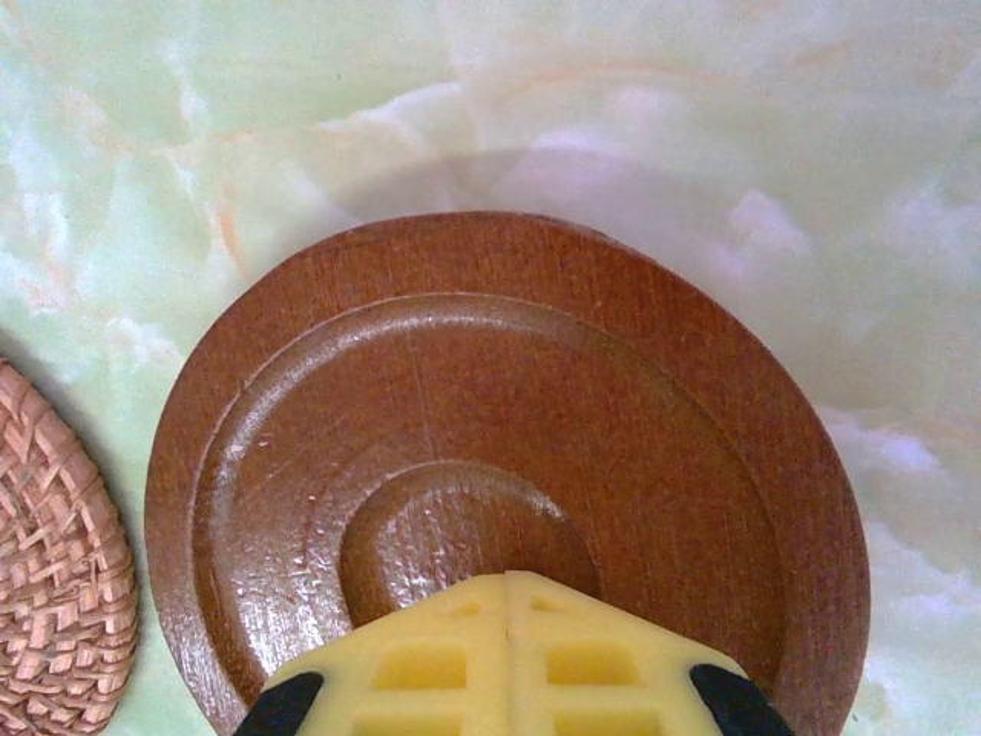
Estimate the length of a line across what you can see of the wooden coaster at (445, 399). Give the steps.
True size ≈ 10.0 cm
Edges: (149, 473), (843, 473)
Apparent size = 843 − 149 = 694 px
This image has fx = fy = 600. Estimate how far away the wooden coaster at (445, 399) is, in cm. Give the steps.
Depth = focal length × true size / apparent size = 600 × 10.0 / 694 = 8.6 cm
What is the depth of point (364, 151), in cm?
8.9
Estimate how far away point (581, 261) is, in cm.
7.5
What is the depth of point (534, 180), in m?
0.085
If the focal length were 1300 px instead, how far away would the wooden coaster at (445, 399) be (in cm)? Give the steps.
Depth = focal length × true size / apparent size = 1300 × 10.0 / 694 = 18.7 cm
